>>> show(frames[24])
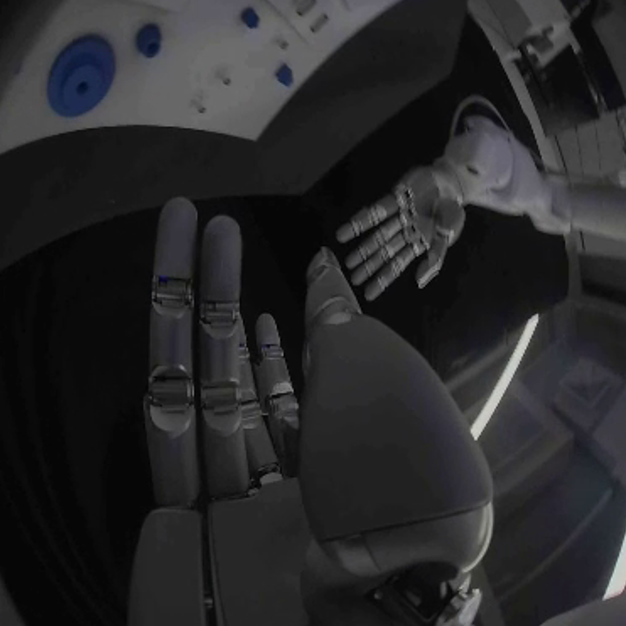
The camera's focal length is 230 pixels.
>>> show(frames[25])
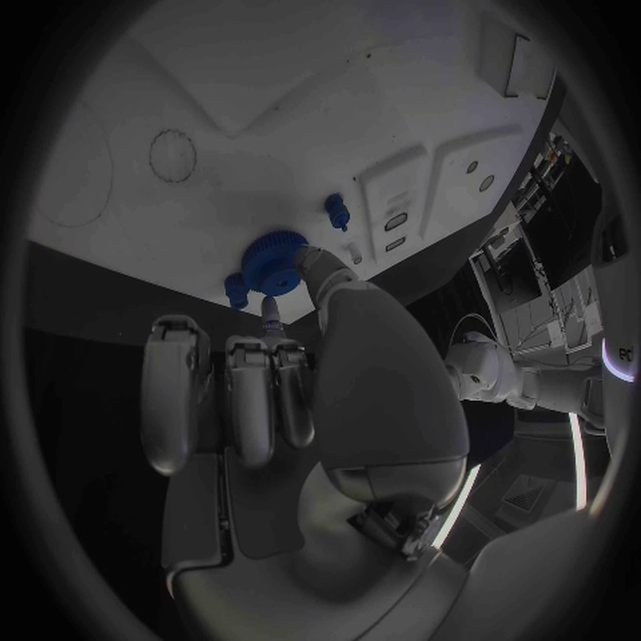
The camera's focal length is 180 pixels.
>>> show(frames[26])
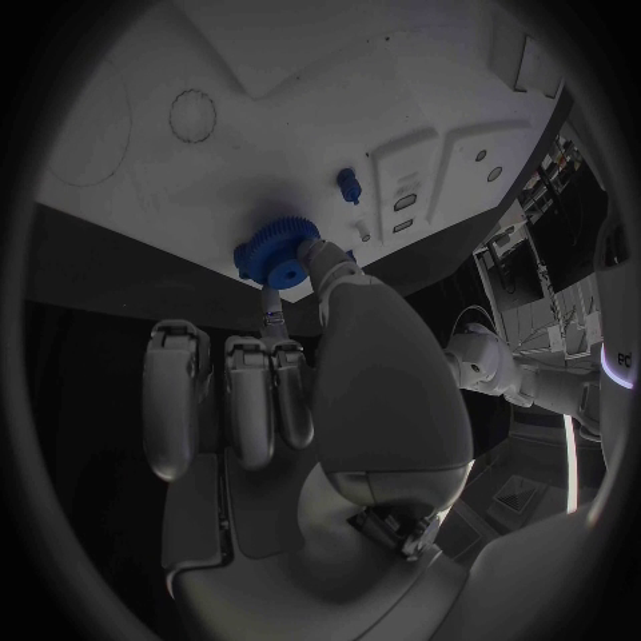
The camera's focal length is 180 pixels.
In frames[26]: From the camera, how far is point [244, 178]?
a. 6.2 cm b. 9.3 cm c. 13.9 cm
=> b
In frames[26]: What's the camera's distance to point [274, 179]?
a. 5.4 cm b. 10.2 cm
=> b
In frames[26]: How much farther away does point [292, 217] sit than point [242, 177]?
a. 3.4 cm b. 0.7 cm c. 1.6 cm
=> a
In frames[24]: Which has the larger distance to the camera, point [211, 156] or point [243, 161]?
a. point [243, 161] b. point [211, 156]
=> a
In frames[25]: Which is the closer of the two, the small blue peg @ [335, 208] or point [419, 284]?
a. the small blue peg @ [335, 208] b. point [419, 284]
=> a
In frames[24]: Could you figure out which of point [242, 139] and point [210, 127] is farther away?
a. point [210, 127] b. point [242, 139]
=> b
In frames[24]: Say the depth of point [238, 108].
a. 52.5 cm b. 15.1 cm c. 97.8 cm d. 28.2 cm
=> d
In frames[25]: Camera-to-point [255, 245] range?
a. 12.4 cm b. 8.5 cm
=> a
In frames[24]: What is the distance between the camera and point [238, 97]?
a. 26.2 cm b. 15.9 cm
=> a
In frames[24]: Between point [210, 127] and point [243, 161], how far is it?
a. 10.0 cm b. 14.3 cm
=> b
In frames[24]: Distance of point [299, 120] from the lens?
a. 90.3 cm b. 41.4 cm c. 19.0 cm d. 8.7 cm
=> b
